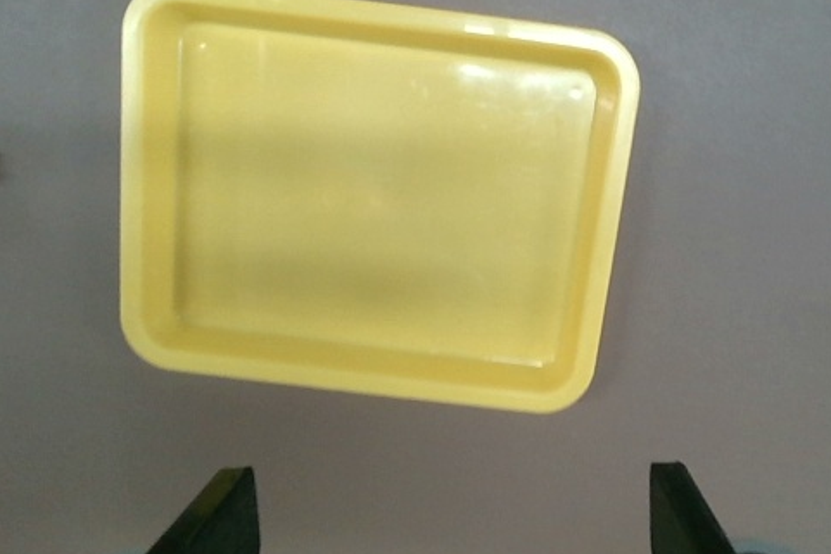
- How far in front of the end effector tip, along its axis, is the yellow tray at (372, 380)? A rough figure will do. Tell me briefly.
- That'd be 299 mm.
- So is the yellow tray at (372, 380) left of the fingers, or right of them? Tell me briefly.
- It's left for the yellow tray at (372, 380).
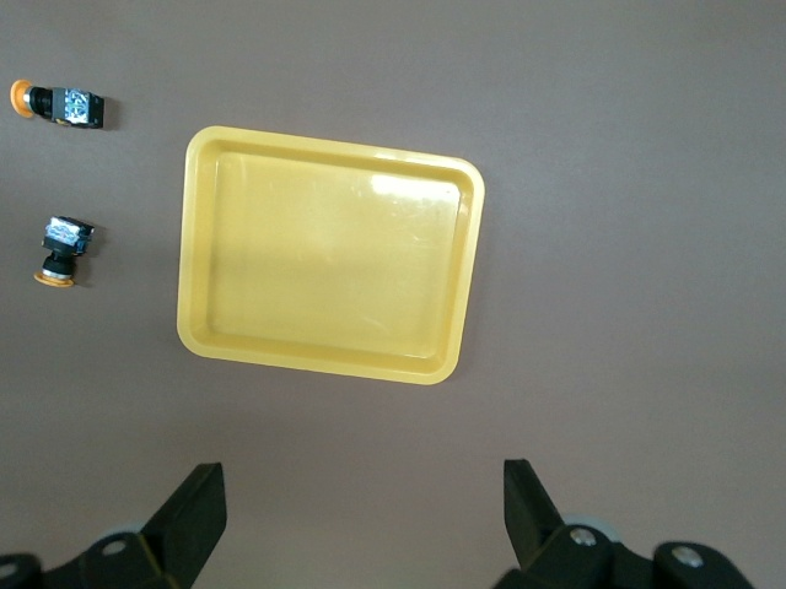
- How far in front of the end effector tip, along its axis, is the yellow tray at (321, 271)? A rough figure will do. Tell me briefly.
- That'd be 414 mm.
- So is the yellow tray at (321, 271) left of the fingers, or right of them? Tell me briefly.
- It's left for the yellow tray at (321, 271).
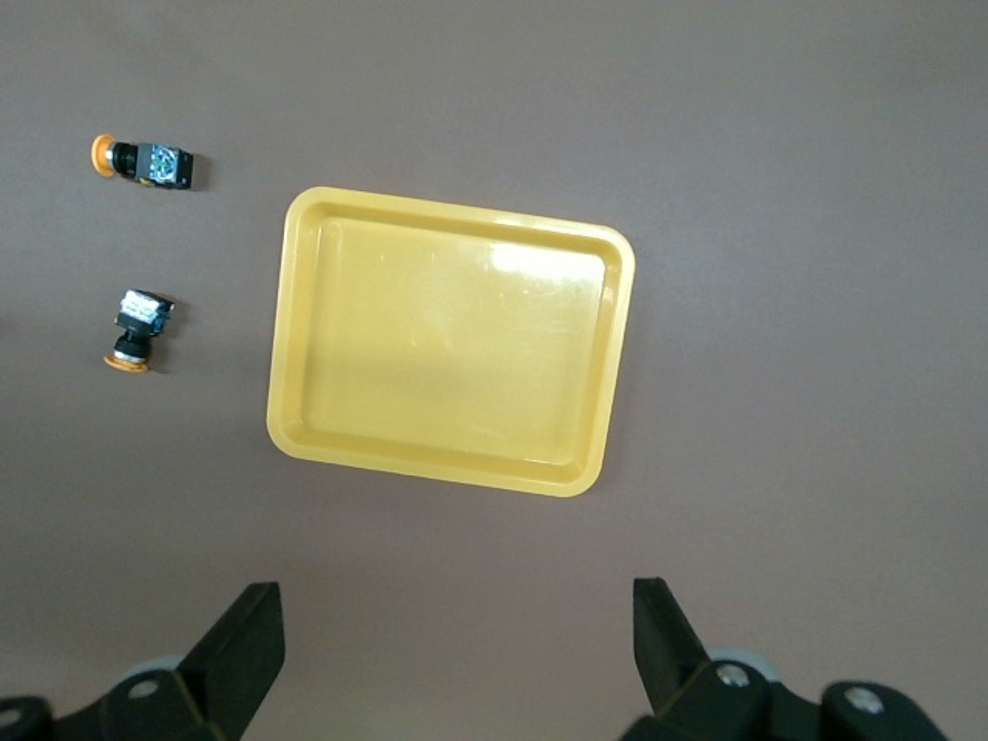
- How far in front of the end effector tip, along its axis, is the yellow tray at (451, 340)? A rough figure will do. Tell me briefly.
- That'd be 443 mm.
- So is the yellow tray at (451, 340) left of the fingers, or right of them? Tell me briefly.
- It's left for the yellow tray at (451, 340).
